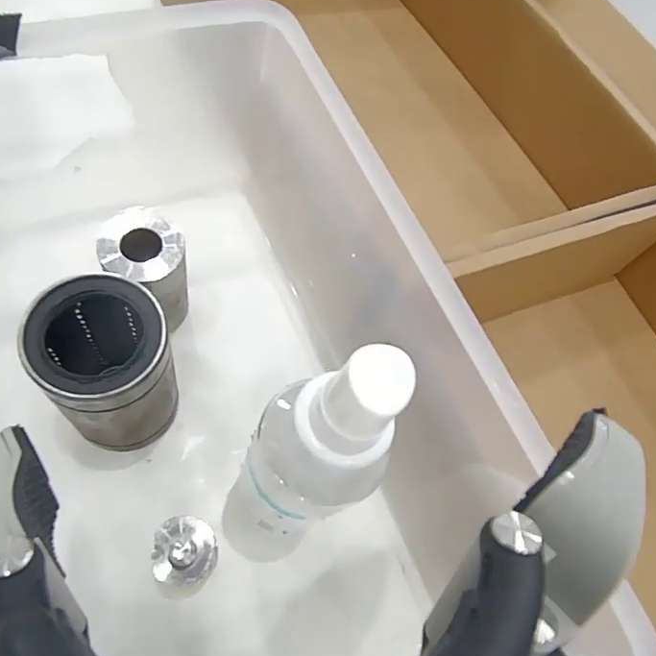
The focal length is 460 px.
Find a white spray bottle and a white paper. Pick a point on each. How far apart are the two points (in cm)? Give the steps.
White spray bottle: at (323, 453), depth: about 10.9 cm
White paper: at (39, 111), depth: about 19.6 cm
Gap across the image: about 17.9 cm
Depth gap = 19.6 - 10.9 = 8.7 cm
Distance = sqrt(gap across the image^2 + depth gap^2) = sqrt(17.9^2 + 8.7^2) = 19.9 cm
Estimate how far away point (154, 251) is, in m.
0.202
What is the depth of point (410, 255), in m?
0.160
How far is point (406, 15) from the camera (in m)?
0.369
